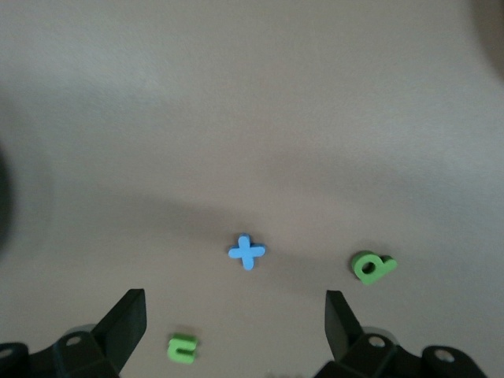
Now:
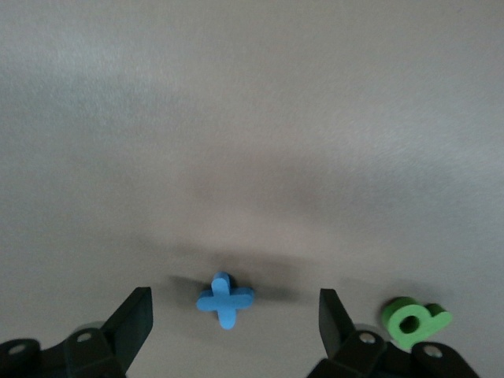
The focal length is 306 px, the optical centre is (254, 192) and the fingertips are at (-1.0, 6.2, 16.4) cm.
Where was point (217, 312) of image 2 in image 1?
[242, 258]
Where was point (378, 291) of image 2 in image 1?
[348, 246]
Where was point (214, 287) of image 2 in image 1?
[240, 242]
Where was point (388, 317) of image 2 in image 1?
[354, 263]
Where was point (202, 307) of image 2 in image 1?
[232, 255]
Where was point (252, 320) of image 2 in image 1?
[264, 264]
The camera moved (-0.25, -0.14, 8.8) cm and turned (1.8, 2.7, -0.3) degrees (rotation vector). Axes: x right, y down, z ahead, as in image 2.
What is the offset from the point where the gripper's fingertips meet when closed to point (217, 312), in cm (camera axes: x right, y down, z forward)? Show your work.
Same point in image 1: (242, 258)
Lens distortion: small
Without the rotation = (242, 258) rotated by (-1.8, -2.7, 0.3) degrees = (227, 268)
Parallax in y = 268 − 312 = -44 px
Pixels from centre = 268 − 192 = 76 px
Depth = (focal length × move down − pixels from centre × move ahead) / parallax = (306 × (-0.14) − 76 × 8.8) / (-44) = (-42.84 − 668.8) / (-44) = -711.64 / (-44) = 16.2 cm
Right of the camera = (x − centre x) × depth / focal length = (217 − 254) × 16.2 / 306 = -2.0 cm
Down from the camera = (y − centre y) × depth / focal length = (312 − 192) × 16.2 / 306 = 6.4 cm
Offset = (right, down, depth) − fingertips = (-2.0, 6.4, 16.2) − (-1.0, 6.2, 16.4) = (-1.0, 0.2, -0.2) cm
If I closed now, would that point be between the fingertips? yes
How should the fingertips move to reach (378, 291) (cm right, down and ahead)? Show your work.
Same point in image 1: (348, 246)
Lens distortion: small
Without the rotation = (348, 246) rotated by (-1.8, -2.7, 0.3) degrees = (333, 256)
Parallax in x = 333 − 378 = -45 px
Pixels from centre = 333 − 254 = 79 px
Depth = (focal length × move right − pixels from centre × move ahead) / parallax = (306 × (-0.25) − 79 × 8.8) / (-45) = (-76.5 − 695.2) / (-45) = -771.7 / (-45) = 17.1 cm
Right of the camera = (x − centre x) × depth / focal length = (378 − 254) × 17.1 / 306 = 6.9 cm
Down from the camera = (y − centre y) × depth / focal length = (291 − 192) × 17.1 / 306 = 5.5 cm
Offset = (right, down, depth) − fingertips = (6.9, 5.5, 17.1) − (-1.0, 6.2, 16.4) = (7.9, -0.7, 0.7) cm
If I closed now, would that point be between the fingertips? no
